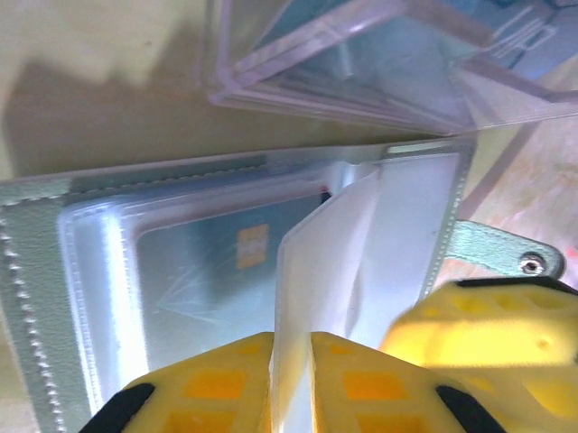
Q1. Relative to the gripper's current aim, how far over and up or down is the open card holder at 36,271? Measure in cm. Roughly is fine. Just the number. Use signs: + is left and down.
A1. (+5, -3)

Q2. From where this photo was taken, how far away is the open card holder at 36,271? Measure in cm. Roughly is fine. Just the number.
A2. 7

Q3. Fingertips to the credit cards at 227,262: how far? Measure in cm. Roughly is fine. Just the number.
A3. 3

